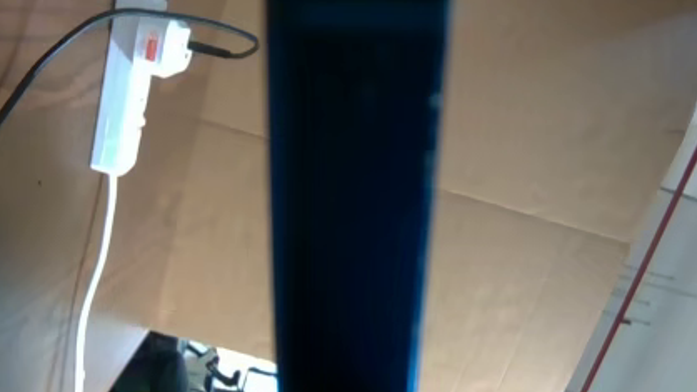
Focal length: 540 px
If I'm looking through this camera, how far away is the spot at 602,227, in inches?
approximately 35.8 in

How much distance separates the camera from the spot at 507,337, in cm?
approximately 96.4 cm

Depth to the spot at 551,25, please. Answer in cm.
approximately 83.6 cm

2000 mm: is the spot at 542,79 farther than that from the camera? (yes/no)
no

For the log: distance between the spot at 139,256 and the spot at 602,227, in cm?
approximately 74.0 cm

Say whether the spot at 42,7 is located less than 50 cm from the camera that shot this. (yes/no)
yes

